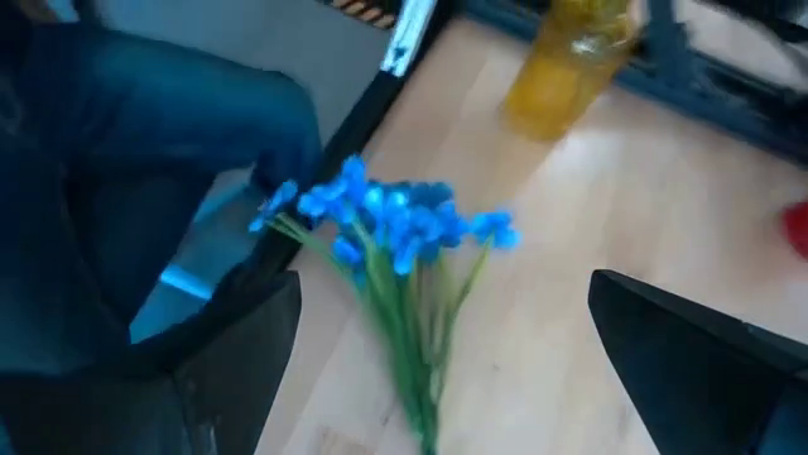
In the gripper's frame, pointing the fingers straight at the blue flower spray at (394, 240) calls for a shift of 0.6 in left and 1.5 in down.
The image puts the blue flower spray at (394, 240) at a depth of 9.5 in.
